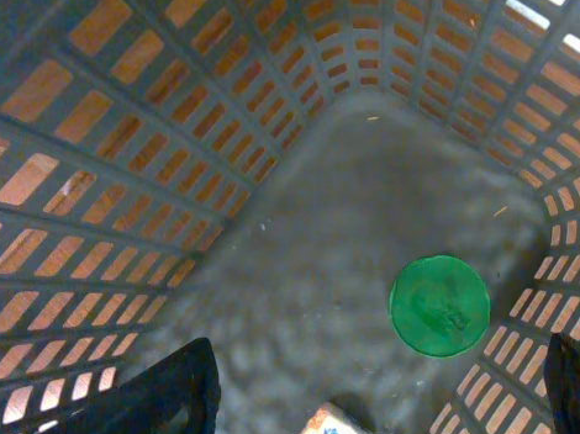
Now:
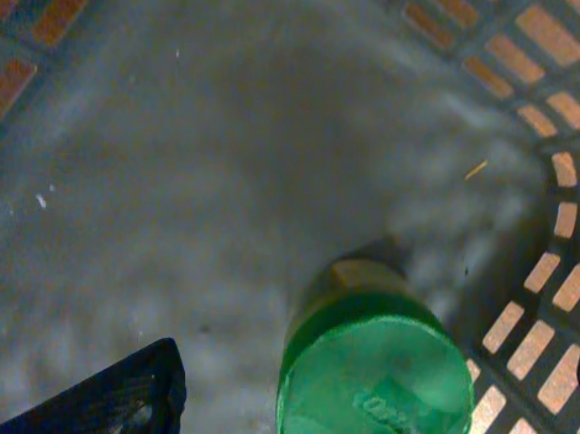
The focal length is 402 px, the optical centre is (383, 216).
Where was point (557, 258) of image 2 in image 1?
[551, 258]
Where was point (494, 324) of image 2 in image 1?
[516, 303]
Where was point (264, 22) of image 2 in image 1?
[378, 136]
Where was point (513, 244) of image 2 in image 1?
[527, 256]
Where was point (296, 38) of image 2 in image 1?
[394, 143]
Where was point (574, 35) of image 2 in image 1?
[528, 129]
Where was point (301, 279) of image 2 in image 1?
[394, 275]
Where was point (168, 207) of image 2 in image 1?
[323, 232]
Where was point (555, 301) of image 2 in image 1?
[548, 278]
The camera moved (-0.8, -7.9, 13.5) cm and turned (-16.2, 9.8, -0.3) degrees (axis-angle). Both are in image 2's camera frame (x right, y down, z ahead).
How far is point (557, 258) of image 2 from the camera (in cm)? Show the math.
Match in image 1: (551, 258)
Lens distortion: small
With the camera's turn undone = (551, 258) rotated by (16.2, -9.8, 0.3) degrees = (476, 145)
Shift in y = 145 - 258 = -113 px
Pixels from centre = 145 - 216 = -71 px
Depth = (focal length · move down - pixels from centre · move ahead) / shift = (402 · (-7.9) - (-71) · 13.5) / (-113) = (-3175.8 - (-958.5)) / (-113) = -2217.3 / (-113) = 19.6 cm
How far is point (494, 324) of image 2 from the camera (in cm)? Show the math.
Match in image 1: (516, 303)
Lens distortion: small
With the camera's turn undone = (516, 303) rotated by (16.2, -9.8, 0.3) degrees = (441, 187)
Shift in y = 187 - 324 = -137 px
Pixels from centre = 187 - 216 = -29 px
Depth = (focal length · move down - pixels from centre · move ahead) / shift = (402 · (-7.9) - (-29) · 13.5) / (-137) = (-3175.8 - (-391.5)) / (-137) = -2784.3 / (-137) = 20.3 cm
